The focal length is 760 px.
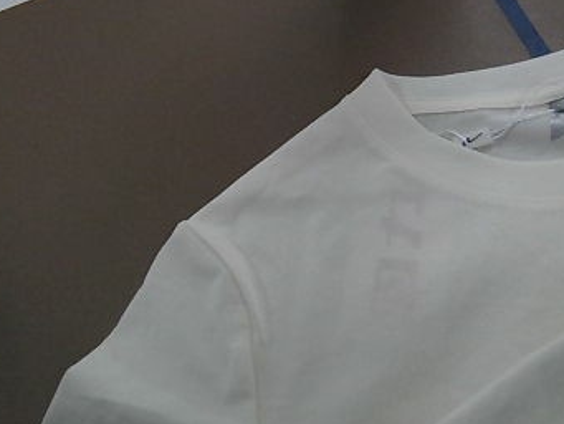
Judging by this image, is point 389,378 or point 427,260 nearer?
point 389,378

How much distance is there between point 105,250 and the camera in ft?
1.300

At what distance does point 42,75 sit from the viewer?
0.460 m

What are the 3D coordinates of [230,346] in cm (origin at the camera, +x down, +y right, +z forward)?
(6.2, -2.4, 35.8)

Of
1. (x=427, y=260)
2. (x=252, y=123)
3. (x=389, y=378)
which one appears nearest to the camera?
(x=389, y=378)

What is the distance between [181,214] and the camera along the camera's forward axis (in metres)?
0.398

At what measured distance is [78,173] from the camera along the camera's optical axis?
422 millimetres

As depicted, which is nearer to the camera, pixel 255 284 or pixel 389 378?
pixel 389 378

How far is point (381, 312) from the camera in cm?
35.3

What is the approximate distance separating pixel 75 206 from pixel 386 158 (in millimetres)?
168

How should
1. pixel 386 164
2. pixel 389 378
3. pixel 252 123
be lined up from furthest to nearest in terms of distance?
1. pixel 252 123
2. pixel 386 164
3. pixel 389 378

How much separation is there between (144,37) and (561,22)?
239 millimetres

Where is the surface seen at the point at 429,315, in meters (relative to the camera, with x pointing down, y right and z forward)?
(0.046, 0.066, 0.348)

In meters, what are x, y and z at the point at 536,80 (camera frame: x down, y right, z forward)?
(-0.068, 0.131, 0.391)

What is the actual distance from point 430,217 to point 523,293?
0.180 ft

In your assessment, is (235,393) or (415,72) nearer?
(235,393)

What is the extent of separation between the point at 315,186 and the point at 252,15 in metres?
0.125

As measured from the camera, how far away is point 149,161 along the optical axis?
41.6cm

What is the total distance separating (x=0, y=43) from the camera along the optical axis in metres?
0.478

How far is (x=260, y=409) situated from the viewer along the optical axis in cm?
34.3

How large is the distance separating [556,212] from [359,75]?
0.416ft

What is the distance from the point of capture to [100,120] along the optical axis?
436 millimetres
